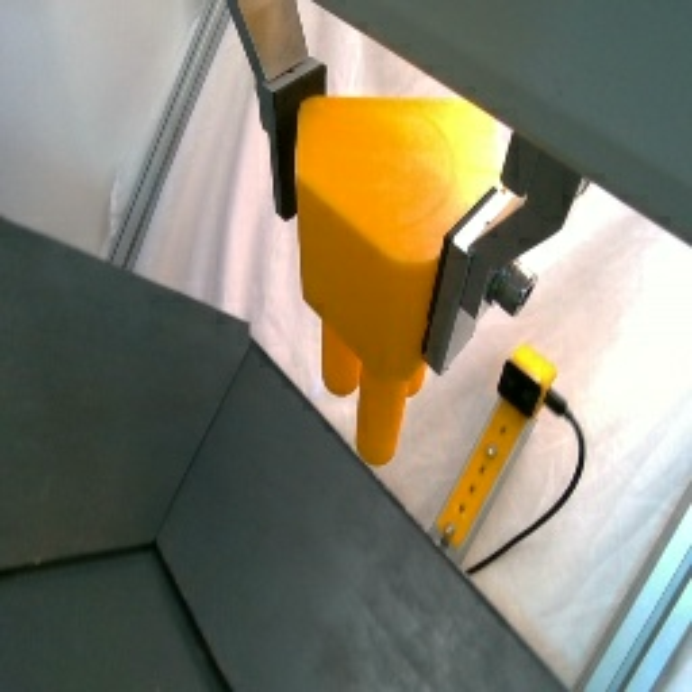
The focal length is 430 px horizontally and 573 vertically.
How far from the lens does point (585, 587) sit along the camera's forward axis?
1.416 feet

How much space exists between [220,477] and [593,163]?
0.444 metres

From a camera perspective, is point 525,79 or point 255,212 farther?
point 255,212

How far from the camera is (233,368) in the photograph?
21.23 inches

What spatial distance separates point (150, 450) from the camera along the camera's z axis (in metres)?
0.423

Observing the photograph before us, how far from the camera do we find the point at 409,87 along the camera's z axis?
2.182ft

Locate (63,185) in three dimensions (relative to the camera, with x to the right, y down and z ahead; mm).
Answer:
(-531, -238, 811)

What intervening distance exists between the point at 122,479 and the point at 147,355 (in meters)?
0.096

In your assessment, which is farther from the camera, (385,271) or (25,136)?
(25,136)

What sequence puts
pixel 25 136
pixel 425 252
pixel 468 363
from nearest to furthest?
pixel 425 252 < pixel 468 363 < pixel 25 136

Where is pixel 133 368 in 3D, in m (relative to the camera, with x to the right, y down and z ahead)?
(-0.203, 0.015, 0.419)

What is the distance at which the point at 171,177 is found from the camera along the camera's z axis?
87.0cm

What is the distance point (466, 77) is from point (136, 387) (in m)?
0.415

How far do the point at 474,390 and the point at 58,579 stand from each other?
17.40 inches

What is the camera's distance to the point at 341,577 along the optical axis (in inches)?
15.70

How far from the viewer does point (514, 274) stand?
98mm

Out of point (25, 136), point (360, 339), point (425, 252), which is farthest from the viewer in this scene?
point (25, 136)

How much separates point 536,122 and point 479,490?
43.6 centimetres

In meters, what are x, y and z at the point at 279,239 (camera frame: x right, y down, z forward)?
(-0.099, -0.140, 0.720)

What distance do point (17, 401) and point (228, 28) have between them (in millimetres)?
751

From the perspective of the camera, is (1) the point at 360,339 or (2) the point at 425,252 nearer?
(2) the point at 425,252

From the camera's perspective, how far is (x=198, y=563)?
40.4cm

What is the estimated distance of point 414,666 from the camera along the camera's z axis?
358 millimetres
